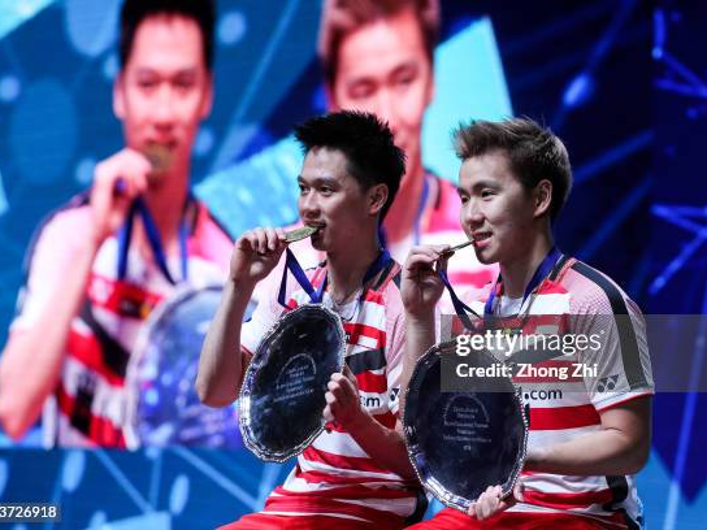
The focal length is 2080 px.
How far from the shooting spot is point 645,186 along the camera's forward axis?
23.7 ft

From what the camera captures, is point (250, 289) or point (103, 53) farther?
point (103, 53)

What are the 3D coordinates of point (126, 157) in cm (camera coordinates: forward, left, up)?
(912, 99, 47)

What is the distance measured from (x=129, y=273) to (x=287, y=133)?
96 centimetres

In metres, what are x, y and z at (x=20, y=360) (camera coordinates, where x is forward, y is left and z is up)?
(9.32, 1.49, -0.43)

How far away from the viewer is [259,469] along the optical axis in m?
8.41

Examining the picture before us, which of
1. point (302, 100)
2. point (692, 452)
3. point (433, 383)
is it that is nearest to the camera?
point (433, 383)

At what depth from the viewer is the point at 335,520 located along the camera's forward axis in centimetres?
507

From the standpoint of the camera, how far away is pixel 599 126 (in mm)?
7412

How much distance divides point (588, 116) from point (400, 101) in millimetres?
913

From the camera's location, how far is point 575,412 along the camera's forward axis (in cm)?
461

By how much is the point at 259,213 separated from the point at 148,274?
60 cm

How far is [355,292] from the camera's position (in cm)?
545

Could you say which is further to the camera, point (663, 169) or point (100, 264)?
point (100, 264)

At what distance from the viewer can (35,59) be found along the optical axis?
9574 mm

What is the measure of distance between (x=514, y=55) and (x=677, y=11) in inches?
30.1

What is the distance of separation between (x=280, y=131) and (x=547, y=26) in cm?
142

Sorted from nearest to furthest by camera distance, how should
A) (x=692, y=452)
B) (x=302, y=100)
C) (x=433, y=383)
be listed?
(x=433, y=383) → (x=692, y=452) → (x=302, y=100)

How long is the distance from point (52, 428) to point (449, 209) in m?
2.23

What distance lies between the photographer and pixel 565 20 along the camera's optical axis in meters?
7.61

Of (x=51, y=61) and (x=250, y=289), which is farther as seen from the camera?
(x=51, y=61)

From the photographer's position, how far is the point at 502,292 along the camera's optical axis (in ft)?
16.6

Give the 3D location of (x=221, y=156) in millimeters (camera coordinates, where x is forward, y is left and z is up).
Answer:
(8825, 560, 460)
